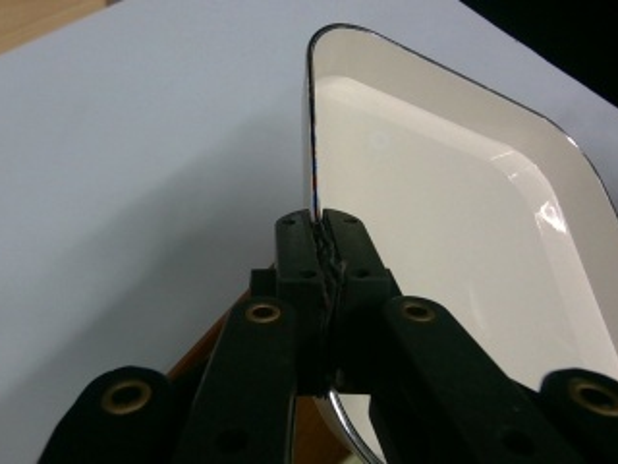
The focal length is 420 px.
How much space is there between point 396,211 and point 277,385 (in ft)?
0.427

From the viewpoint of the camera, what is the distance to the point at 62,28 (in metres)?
0.285

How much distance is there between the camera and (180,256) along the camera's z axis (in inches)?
9.17

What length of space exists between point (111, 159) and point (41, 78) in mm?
79

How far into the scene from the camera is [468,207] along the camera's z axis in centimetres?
19.6

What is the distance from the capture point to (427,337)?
6.7 cm

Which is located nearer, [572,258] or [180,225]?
[572,258]

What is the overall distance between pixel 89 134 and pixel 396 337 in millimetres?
250

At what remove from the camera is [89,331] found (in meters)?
0.201

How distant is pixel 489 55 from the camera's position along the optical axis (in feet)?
1.363

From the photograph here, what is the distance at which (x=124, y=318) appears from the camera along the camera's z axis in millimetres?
209

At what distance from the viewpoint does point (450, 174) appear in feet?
0.653

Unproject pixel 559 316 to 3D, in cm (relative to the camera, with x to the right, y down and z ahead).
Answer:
(10.9, 3.7, 19.2)

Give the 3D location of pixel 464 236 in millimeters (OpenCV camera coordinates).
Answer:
(67, 2, 188)

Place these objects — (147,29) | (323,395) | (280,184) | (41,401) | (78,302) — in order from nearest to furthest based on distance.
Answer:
1. (323,395)
2. (41,401)
3. (78,302)
4. (280,184)
5. (147,29)

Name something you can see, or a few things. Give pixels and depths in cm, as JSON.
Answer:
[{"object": "plate", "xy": [454, 215], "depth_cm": 19.0}]

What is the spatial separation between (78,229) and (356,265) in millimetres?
195

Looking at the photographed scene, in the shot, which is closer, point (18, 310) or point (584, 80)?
point (18, 310)
